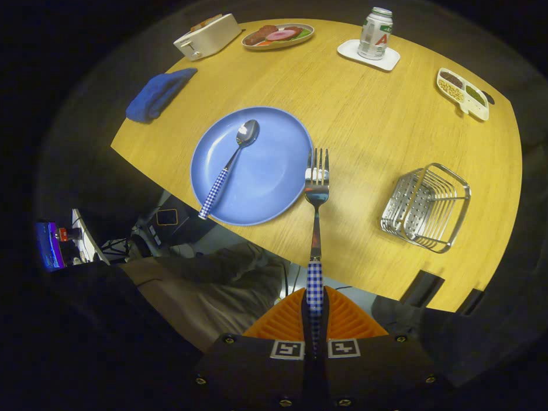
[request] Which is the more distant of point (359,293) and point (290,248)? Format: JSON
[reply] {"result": "point (359,293)"}
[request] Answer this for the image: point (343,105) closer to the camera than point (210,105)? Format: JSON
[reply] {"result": true}
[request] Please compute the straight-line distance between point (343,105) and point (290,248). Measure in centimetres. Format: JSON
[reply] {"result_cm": 29}
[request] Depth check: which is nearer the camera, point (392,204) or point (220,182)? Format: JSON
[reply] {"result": "point (392,204)"}
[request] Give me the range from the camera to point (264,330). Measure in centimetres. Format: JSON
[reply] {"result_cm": 8}
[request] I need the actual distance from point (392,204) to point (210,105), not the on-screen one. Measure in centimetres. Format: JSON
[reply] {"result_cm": 41}
